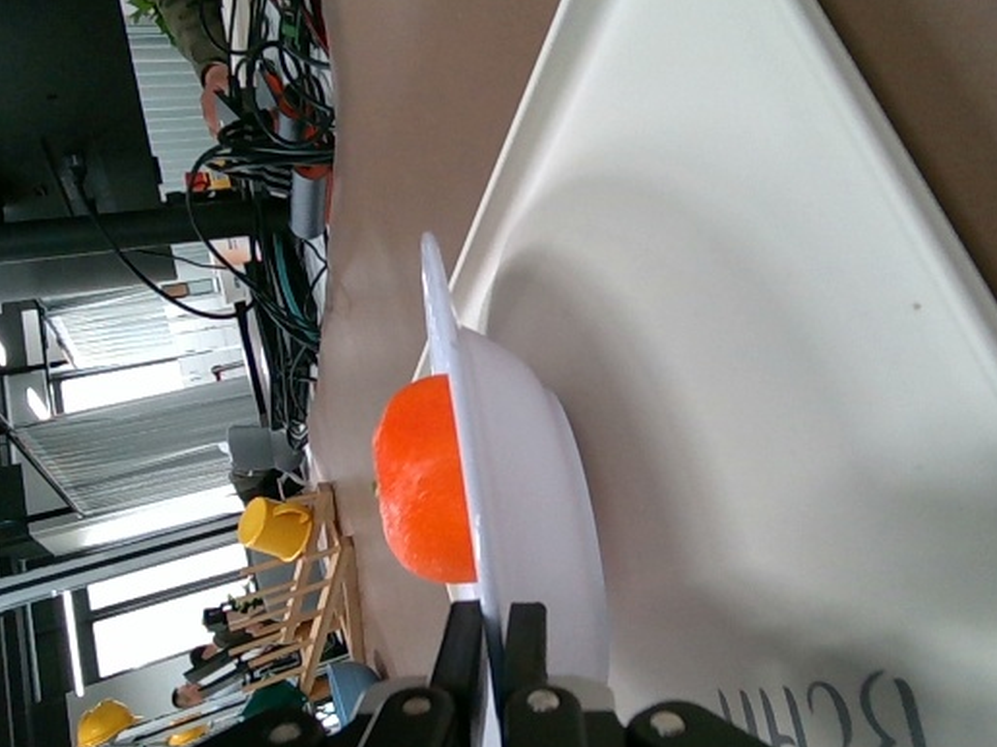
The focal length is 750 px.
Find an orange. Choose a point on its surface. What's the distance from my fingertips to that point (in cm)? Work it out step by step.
Where the fingertips would meet: at (497, 641), depth ≈ 16.4 cm
Orange: at (422, 509), depth ≈ 23.1 cm
Forward = object depth - fingertip depth = 23.1 - 16.4 = 6.7 cm
Right of the fingertips ≈ -2.7 cm
Down from the fingertips ≈ -1.6 cm
Total distance = √(forward² + right² + down²) = √(6.7² + (-2.7)² + (-1.6)²) = 7.4 cm
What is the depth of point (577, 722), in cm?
11.2
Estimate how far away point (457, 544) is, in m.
0.230
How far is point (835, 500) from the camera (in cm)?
15.8
